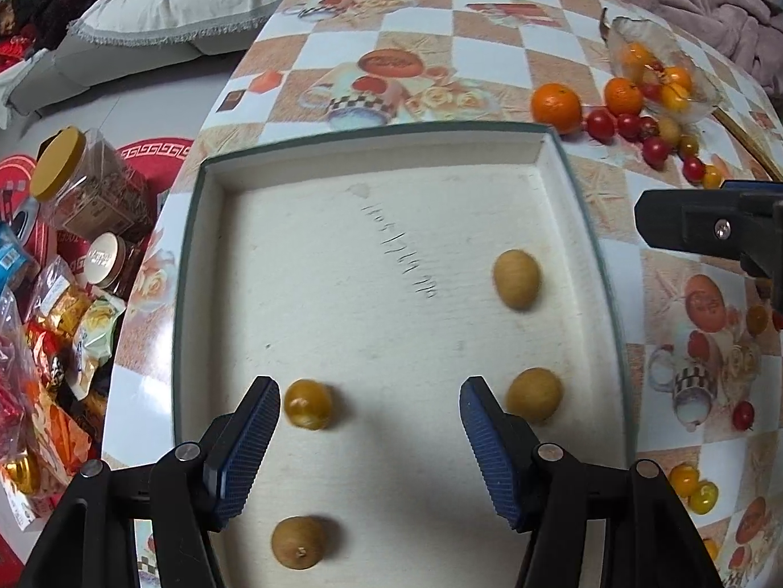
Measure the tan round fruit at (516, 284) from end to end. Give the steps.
Real span ≈ 2.8 cm
Opposite edges: (516, 249), (516, 309)
Span in the image = 309 - 249 = 60 px
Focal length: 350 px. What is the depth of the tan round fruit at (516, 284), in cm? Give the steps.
Distance from the camera = focal length × real span / span in the image = 350 × 2.8 / 60 = 16.3 cm
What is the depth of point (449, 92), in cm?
22.4
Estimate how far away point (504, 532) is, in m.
0.14
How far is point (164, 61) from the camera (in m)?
0.90
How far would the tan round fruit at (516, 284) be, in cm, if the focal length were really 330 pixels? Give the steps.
Distance from the camera = focal length × real span / span in the image = 330 × 2.8 / 60 = 15.4 cm
